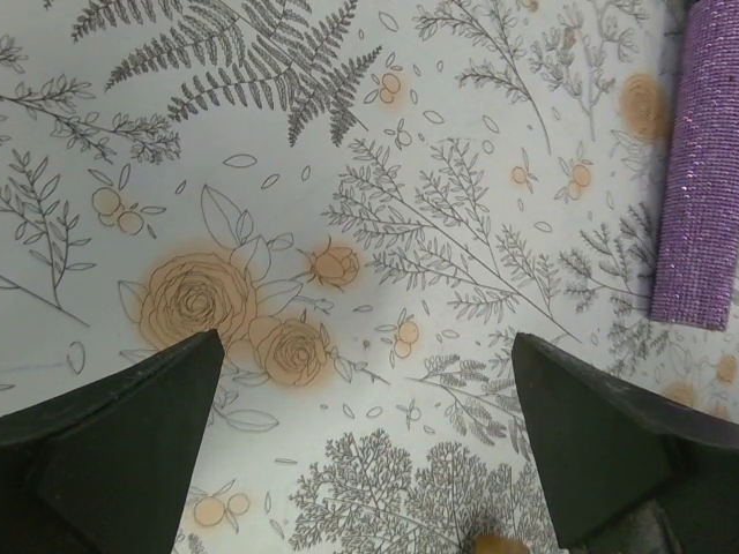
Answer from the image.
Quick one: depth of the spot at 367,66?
About 21.3 cm from the camera.

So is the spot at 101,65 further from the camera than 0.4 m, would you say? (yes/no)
No.

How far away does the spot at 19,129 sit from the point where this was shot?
16.2 cm, roughly.

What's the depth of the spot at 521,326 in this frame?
About 24.6 cm from the camera.

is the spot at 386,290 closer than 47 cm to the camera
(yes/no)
Yes.

